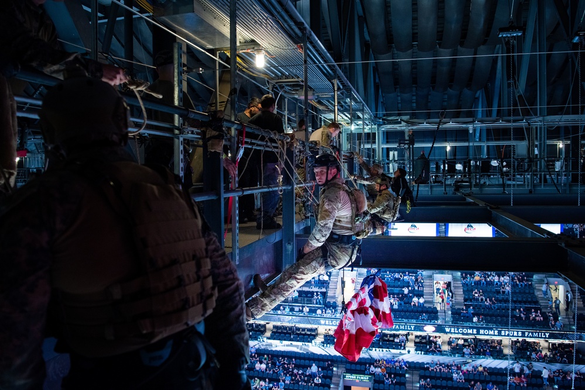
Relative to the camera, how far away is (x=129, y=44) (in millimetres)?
7828

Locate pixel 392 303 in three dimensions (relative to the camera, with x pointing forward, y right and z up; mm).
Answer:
(12383, 2876, -3130)

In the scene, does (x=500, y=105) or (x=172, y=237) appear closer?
(x=172, y=237)

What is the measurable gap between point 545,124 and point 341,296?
8.95 meters

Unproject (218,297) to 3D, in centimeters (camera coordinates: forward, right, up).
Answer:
(182, -31, -44)

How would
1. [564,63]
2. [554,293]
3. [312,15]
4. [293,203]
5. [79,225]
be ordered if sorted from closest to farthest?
[79,225] → [293,203] → [312,15] → [554,293] → [564,63]

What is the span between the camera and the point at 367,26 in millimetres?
14992

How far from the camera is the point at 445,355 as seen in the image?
38.9 feet

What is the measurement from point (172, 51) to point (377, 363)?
37.8 ft

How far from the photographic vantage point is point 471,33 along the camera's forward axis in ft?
49.6

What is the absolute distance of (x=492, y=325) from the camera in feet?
28.7

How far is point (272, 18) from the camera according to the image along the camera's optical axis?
4.84 metres

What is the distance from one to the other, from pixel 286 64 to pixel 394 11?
895 centimetres

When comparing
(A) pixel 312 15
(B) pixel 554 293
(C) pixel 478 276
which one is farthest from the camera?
(C) pixel 478 276

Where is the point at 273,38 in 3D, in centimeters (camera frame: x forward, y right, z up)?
(548, -24, 200)

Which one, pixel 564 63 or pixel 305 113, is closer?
pixel 305 113

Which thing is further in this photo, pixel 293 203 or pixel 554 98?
pixel 554 98

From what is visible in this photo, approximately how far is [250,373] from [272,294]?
8.95 metres

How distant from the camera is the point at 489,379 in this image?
11734 millimetres

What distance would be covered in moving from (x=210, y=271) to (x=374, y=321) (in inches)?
164

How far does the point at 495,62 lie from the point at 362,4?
845 centimetres

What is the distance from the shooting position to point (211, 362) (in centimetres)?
163

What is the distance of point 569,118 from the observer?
14.0 m
